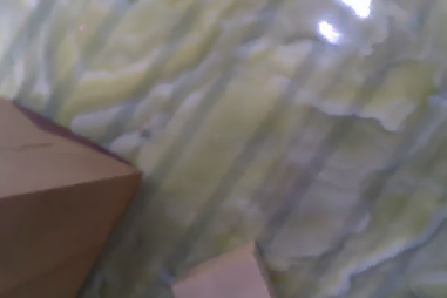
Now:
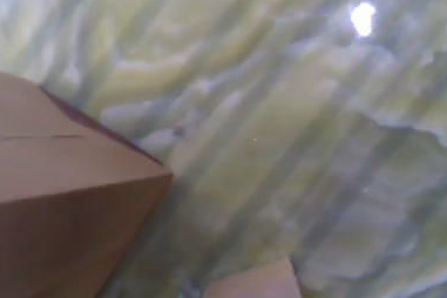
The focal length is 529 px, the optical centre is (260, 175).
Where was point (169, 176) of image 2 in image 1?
[138, 175]
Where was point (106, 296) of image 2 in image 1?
[88, 289]
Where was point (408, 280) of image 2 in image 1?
[364, 255]
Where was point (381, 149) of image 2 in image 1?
[331, 137]
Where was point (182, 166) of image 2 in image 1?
[151, 165]
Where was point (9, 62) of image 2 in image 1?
out of view
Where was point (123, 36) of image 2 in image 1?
[87, 50]
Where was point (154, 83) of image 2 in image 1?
[118, 91]
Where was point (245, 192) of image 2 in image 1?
[210, 185]
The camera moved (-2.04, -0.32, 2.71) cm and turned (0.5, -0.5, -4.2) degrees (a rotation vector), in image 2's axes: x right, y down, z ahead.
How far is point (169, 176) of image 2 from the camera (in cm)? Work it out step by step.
In image 1: (138, 175)
Lens distortion: small
Without the rotation = (138, 175) rotated by (-0.5, 0.5, 4.2) degrees = (143, 171)
Parallax in x = 143 − 169 = -26 px
Pixels from centre = 143 − 260 = -117 px
Depth = (focal length × move right − pixels from centre × move ahead) / parallax = (529 × (-2.04) − (-117) × 2.71) / (-26) = (-1079.16 − (-317.07)) / (-26) = -762.09 / (-26) = 29.3 cm
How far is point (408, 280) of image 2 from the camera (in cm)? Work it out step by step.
In image 1: (364, 255)
Lens distortion: small
Without the rotation = (364, 255) rotated by (-0.5, 0.5, 4.2) degrees = (363, 267)
Parallax in x = 363 − 408 = -45 px
Pixels from centre = 363 − 260 = 103 px
Depth = (focal length × move right − pixels from centre × move ahead) / parallax = (529 × (-2.04) − 103 × 2.71) / (-45) = (-1079.16 − 279.13) / (-45) = -1358.29 / (-45) = 30.2 cm
